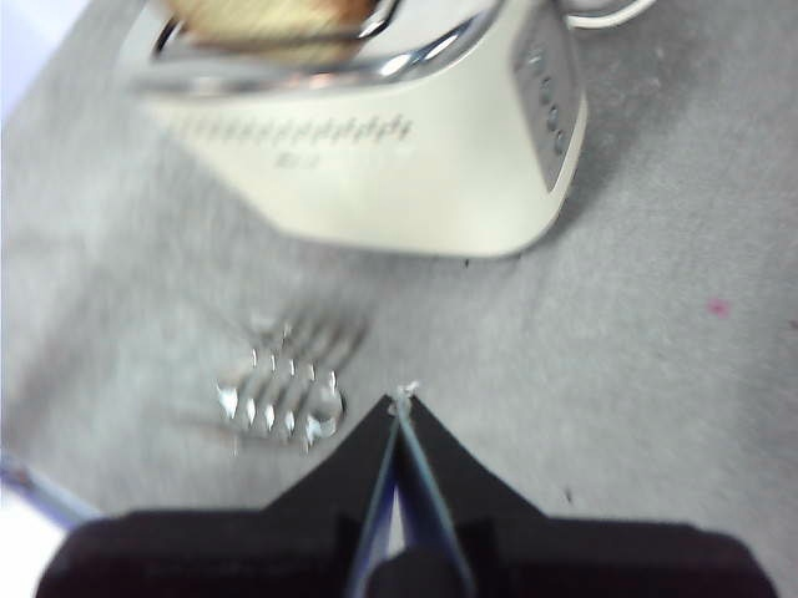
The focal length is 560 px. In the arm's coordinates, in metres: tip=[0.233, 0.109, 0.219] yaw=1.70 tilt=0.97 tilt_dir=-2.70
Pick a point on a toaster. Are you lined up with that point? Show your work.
Toaster: at (413, 175)
Where the gripper would land if it went straight down: (565, 533)
Offset right in the image ≈ -0.037 m
Offset up in the image ≈ 0.163 m
Image right, in the arm's axes = (cos(yaw), sin(yaw)) = (cos(1.70), sin(1.70)) = (-0.129, 0.992)
Image up, in the arm's axes = (-sin(yaw), cos(yaw)) = (-0.992, -0.129)
Move = offset right × image right + offset up × image up = -0.037 × (-0.129, 0.992) + 0.163 × (-0.992, -0.129) = (-0.157, -0.058) m
Goal = tip + move = (0.233, 0.109) + (-0.157, -0.058) = (0.076, 0.051) m
Length of the move = √((-0.157)² + (-0.058)²) = 0.167 m
Lined up (within 0.02 m)? 0.167 ≥ 0.02, so no
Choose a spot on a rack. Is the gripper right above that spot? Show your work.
Rack: at (283, 386)
Where the gripper would land if it went straight down: (565, 533)
Offset right in the image ≈ -0.189 m
Offset up in the image ≈ 0.107 m
Image right, in the arm's axes = (cos(yaw), sin(yaw)) = (cos(1.70), sin(1.70)) = (-0.129, 0.992)
Image up, in the arm's axes = (-sin(yaw), cos(yaw)) = (-0.992, -0.129)
Move = offset right × image right + offset up × image up = -0.189 × (-0.129, 0.992) + 0.107 × (-0.992, -0.129) = (-0.082, -0.201) m
Goal = tip + move = (0.233, 0.109) + (-0.082, -0.201) = (0.151, -0.092) m
Length of the move = √((-0.082)² + (-0.201)²) = 0.217 m
Lined up (within 0.02 m)? 0.217 ≥ 0.02, so no
